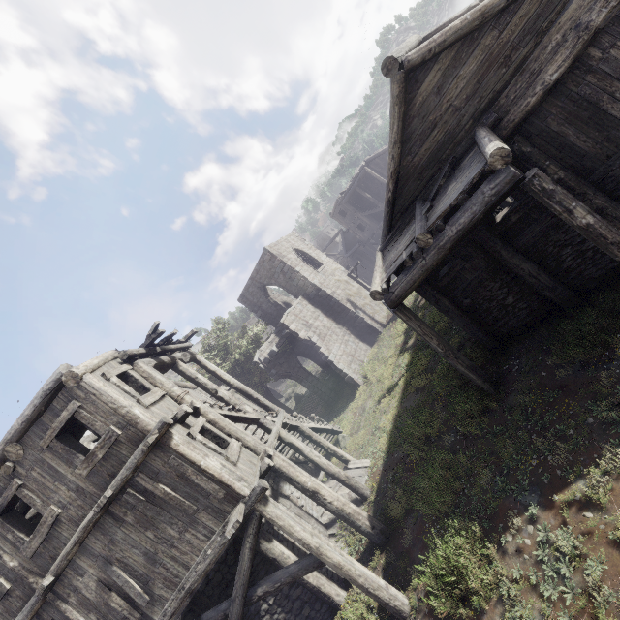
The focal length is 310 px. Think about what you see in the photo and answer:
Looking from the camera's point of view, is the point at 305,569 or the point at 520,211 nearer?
the point at 305,569

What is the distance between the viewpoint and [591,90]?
6691 mm

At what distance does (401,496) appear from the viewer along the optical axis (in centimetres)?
997

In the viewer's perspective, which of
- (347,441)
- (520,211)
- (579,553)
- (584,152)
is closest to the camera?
(579,553)

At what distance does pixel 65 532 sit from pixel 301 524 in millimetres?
5799

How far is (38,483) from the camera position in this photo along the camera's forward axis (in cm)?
768

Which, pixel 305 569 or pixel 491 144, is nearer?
pixel 491 144

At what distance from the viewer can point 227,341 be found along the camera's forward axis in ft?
82.9

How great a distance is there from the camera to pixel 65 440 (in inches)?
308

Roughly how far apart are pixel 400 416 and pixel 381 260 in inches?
294

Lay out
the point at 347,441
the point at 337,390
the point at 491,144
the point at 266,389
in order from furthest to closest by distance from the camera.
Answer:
the point at 266,389 > the point at 337,390 > the point at 347,441 > the point at 491,144

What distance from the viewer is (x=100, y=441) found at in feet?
25.0

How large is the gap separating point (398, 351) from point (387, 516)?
11165 millimetres

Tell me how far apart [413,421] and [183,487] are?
778 centimetres

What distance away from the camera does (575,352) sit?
7.77 m

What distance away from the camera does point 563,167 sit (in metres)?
7.49

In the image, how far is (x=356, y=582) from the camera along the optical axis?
7.31 m

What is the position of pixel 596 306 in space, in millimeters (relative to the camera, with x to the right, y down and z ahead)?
(7117, -84, 7707)

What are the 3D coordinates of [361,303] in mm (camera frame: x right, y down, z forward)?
(4342, -527, 25969)

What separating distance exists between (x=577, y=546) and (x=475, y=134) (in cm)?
876

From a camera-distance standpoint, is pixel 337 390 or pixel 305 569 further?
pixel 337 390

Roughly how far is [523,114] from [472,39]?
2079 millimetres

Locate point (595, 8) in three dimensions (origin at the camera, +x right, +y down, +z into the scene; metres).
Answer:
(5.58, -5.90, 6.06)
